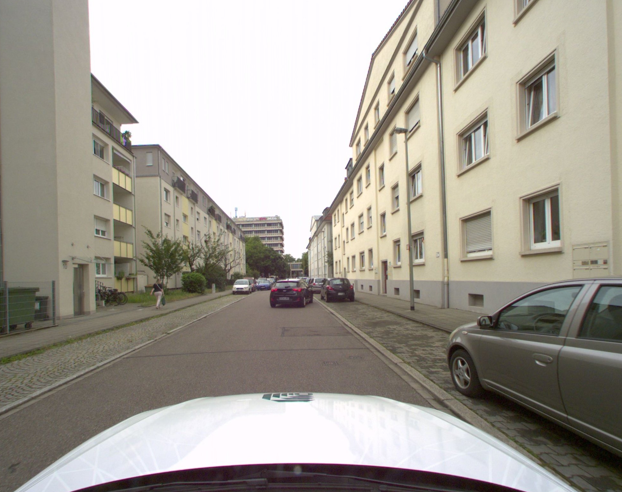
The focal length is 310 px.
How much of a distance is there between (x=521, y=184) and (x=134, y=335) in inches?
457

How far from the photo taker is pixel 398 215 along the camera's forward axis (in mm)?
17759

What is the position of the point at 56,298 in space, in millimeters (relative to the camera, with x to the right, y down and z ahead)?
(-9955, 1990, 11062)

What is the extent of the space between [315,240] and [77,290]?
186 ft

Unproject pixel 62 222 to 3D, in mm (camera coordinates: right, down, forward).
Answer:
(-9990, -916, 11672)

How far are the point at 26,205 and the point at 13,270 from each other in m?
2.55

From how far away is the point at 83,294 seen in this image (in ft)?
42.1

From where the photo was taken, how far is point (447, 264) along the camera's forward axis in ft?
41.6

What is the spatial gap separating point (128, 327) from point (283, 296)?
700cm

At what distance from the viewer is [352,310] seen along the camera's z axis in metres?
13.5

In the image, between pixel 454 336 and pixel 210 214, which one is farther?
pixel 210 214

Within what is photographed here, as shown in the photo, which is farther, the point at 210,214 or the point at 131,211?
the point at 210,214

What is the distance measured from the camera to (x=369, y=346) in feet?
21.7

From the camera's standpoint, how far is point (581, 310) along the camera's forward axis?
8.81ft

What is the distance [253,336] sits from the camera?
781cm

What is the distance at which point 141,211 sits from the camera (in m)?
30.2

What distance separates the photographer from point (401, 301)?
16091 mm

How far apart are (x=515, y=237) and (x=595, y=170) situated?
2.48 metres

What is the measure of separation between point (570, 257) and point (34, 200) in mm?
17122

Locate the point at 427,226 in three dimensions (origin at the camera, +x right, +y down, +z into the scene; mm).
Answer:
(4974, -768, 14116)

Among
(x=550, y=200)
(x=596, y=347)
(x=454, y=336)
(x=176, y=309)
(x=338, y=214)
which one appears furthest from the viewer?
(x=338, y=214)

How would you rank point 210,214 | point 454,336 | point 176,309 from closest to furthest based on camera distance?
1. point 454,336
2. point 176,309
3. point 210,214

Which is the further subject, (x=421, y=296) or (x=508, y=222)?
(x=421, y=296)
